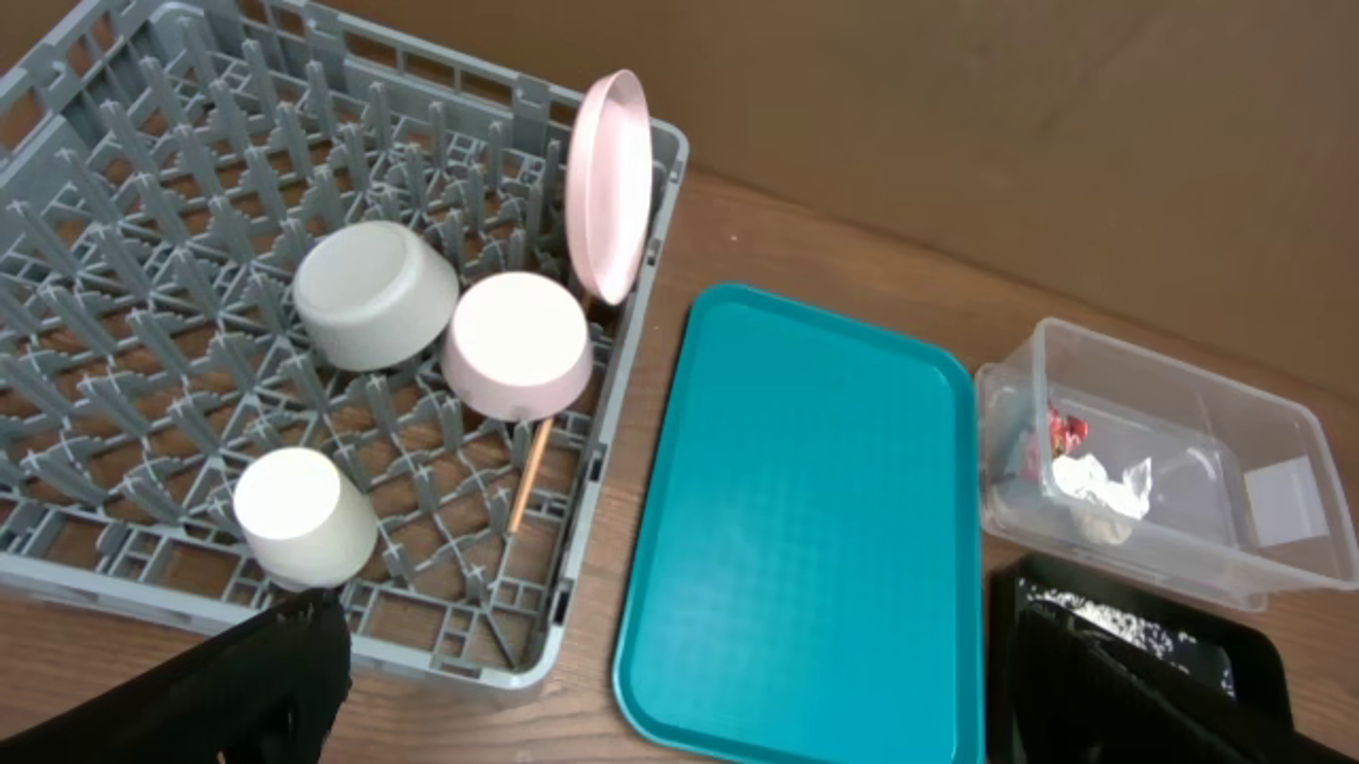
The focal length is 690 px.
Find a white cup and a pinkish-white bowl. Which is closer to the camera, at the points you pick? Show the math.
White cup: at (304, 516), depth ≈ 39.3 cm
Pinkish-white bowl: at (517, 344), depth ≈ 50.3 cm
Depths: 39.3 < 50.3
Answer: white cup
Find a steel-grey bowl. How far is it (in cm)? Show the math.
Pixel: (374, 300)
Opposite edges: (318, 349), (425, 243)
Size in the image = √((425 − 318)² + (349 − 243)²) = 151 px
True size ≈ 10.6 cm
Distance from the camera = focal length × true size / size in the image = 690 × 10.6 / 151 = 48.4 cm
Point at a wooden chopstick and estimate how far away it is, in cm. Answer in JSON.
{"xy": [527, 474], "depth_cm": 52.7}
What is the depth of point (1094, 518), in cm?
57.5
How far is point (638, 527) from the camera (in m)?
0.563
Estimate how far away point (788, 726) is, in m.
0.521
